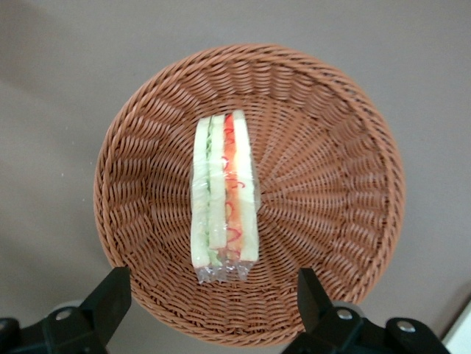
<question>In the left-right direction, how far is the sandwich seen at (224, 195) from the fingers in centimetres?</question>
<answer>Right 0.3 cm</answer>
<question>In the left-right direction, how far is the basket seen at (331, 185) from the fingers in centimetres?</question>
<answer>Right 11.3 cm</answer>
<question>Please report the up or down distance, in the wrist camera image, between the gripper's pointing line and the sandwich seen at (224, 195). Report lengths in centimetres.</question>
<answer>Up 3.1 cm</answer>
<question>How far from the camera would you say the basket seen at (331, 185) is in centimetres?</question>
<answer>30.4 cm</answer>
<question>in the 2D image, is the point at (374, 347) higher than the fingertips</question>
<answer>No</answer>
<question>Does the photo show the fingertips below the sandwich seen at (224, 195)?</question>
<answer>Yes</answer>
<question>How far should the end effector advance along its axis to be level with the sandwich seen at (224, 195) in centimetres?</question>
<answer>6.6 cm</answer>
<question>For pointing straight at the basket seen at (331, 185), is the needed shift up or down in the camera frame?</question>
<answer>Up</answer>
